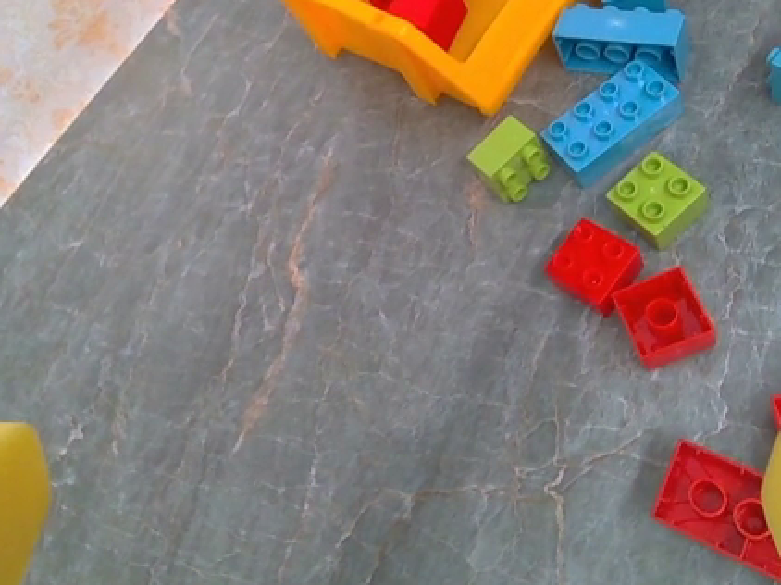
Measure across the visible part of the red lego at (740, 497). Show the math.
True size ≈ 3.1 cm
Edges: (716, 548), (754, 470)
Apparent size = √((754 − 716)² + (548 − 470)²) = 87 px
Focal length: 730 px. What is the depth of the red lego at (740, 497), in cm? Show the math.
Depth = focal length × true size / apparent size = 730 × 3.1 / 87 = 26.0 cm
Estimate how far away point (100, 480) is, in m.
0.409
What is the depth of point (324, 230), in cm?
42.5
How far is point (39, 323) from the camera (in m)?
0.488
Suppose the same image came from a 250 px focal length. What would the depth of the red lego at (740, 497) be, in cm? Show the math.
Depth = focal length × true size / apparent size = 250 × 3.1 / 87 = 8.9 cm
